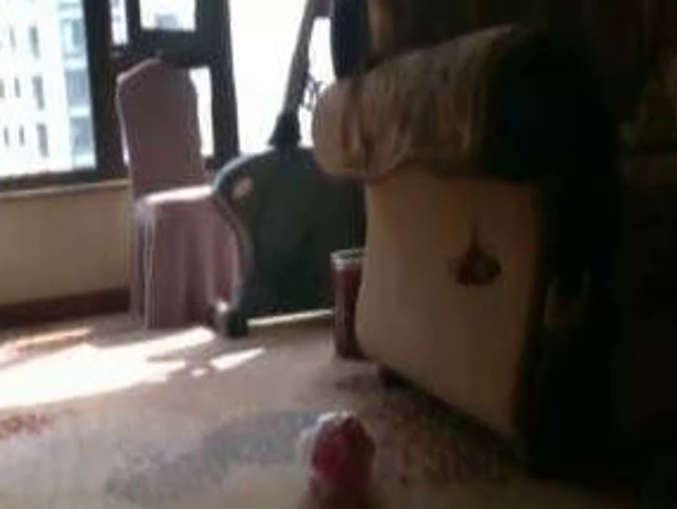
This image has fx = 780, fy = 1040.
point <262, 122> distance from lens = 4.2m.
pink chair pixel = <172, 198>
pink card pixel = Can't see any pink card.
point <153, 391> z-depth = 2.4m.
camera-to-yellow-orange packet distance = Yellow-orange packet not found.
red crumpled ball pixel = <336, 462>
